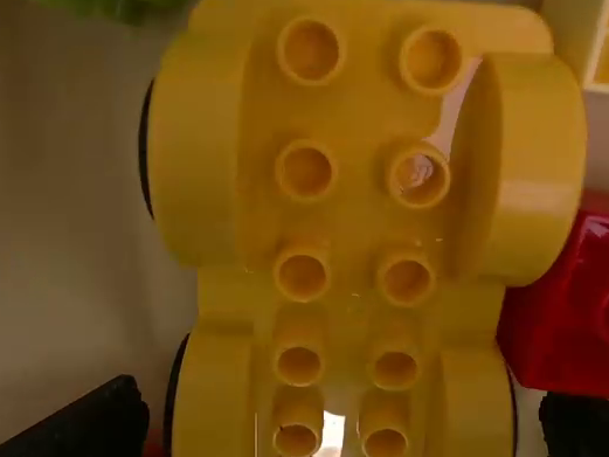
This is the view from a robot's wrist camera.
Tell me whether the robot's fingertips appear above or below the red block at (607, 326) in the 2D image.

Below

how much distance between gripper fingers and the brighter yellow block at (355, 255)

39 millimeters

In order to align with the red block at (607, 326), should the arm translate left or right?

Right

